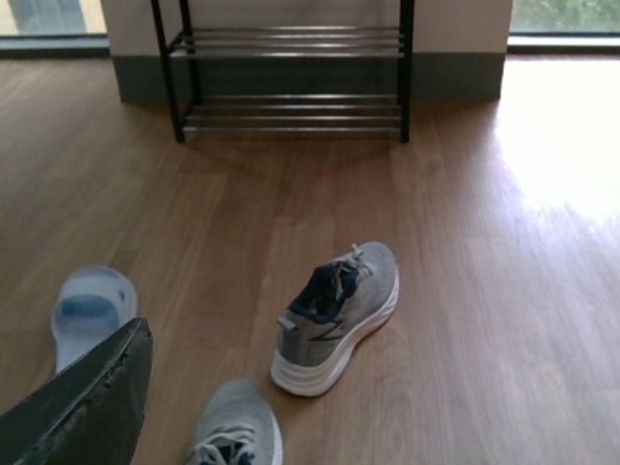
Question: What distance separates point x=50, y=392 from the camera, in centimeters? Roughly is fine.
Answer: 8 centimeters

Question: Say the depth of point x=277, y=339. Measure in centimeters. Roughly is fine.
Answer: 73 centimeters

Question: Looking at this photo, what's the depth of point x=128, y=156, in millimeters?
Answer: 1205 millimeters

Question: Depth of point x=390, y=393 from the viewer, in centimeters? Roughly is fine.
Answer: 70 centimeters

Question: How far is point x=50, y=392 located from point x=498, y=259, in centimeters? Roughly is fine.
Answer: 87 centimeters

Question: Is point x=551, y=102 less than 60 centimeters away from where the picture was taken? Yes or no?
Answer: No

